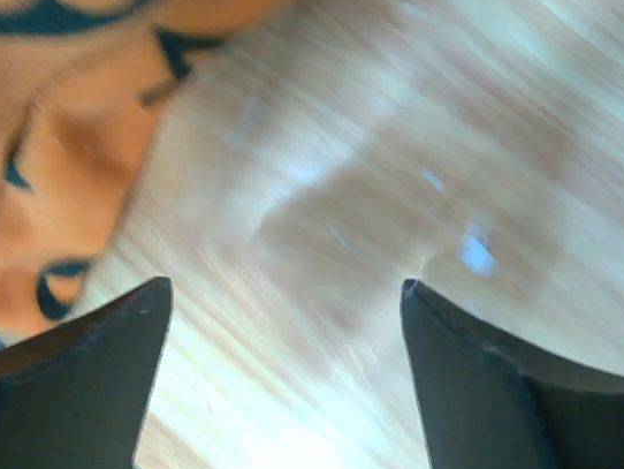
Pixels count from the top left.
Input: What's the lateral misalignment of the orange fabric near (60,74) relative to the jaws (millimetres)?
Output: Left 62 mm.
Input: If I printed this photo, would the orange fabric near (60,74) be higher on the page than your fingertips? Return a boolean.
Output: True.
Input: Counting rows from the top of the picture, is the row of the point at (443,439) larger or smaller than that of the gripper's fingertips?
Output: Larger.
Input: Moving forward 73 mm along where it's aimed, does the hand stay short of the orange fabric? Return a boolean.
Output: False
